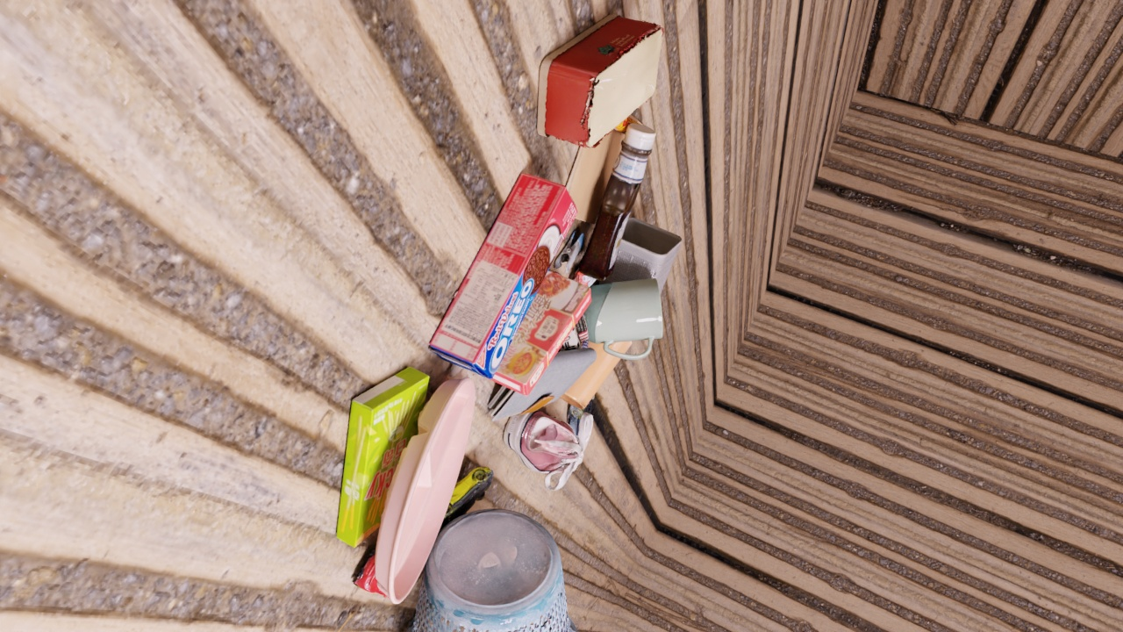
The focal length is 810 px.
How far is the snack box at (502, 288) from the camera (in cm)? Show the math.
Endpoints: (555, 183), (458, 365)
Physical size ≈ 20.9 cm
Apparent size = √((555 - 458)² + (365 - 183)²) = 206 px
Distance from the camera = focal length · physical size / apparent size = 810 · 20.9 / 206 = 82.2 cm
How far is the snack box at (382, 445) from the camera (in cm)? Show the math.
Endpoints: (406, 366), (349, 545)
Physical size ≈ 17.6 cm
Apparent size = √((406 - 349)² + (545 - 366)²) = 188 px
Distance from the camera = focal length · physical size / apparent size = 810 · 17.6 / 188 = 75.8 cm
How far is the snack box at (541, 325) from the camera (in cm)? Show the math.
Endpoints: (573, 279), (514, 390)
Physical size ≈ 14.2 cm
Apparent size = √((573 - 514)² + (390 - 279)²) = 126 px
Distance from the camera = focal length · physical size / apparent size = 810 · 14.2 / 126 = 91.3 cm
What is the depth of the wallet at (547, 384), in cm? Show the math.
Endpoints: (488, 412), (596, 356)
Physical size ≈ 15.2 cm
Apparent size = √((596 - 488)² + (412 - 356)²) = 122 px
Distance from the camera = focal length · physical size / apparent size = 810 · 15.2 / 122 = 100.9 cm
